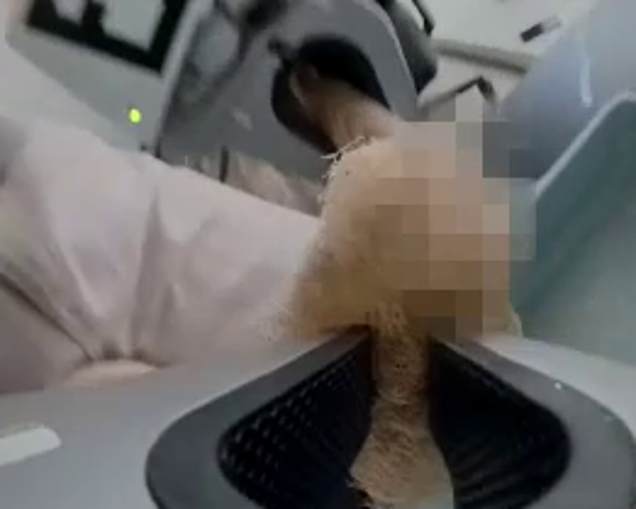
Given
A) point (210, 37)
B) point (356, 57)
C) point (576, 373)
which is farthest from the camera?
point (356, 57)

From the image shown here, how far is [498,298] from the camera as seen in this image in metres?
0.10

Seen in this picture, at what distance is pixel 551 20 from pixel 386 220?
1296 millimetres

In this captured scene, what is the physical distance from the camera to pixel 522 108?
165mm

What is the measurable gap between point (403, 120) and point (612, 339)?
13.7 centimetres

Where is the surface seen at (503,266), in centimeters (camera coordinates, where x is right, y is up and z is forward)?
(5.4, -0.6, 10.3)

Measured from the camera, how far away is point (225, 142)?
17.1 cm

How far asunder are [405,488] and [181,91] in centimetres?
17.5

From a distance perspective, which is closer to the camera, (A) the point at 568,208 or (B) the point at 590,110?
(A) the point at 568,208

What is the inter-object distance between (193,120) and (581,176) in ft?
0.54

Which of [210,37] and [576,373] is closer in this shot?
[576,373]

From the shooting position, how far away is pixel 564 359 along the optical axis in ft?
0.24

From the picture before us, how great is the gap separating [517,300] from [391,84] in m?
0.12

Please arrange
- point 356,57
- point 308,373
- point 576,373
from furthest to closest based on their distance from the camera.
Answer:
point 356,57 → point 308,373 → point 576,373

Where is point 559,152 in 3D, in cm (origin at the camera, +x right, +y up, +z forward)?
(11.2, 4.3, 14.3)

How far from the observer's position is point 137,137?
0.13 metres

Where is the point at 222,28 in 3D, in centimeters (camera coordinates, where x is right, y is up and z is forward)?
(-4.2, 8.6, 12.8)

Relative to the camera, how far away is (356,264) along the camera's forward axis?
0.11m

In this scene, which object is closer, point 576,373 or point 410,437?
point 576,373

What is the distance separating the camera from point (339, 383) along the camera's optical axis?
9.8 centimetres

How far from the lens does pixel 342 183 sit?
10.9 centimetres

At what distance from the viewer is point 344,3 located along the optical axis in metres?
0.14

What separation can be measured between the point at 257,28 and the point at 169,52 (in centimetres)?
4.6
